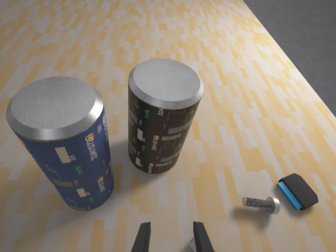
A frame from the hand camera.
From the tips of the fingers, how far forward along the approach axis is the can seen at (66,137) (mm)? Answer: 21
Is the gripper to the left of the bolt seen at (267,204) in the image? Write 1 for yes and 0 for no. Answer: 1
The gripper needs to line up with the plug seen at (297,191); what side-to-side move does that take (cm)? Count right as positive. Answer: +15.9
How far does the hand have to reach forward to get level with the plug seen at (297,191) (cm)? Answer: 14.4
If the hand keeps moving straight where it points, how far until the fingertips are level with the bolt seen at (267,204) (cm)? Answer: 12.2
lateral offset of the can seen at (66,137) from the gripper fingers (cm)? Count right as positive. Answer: -5.8
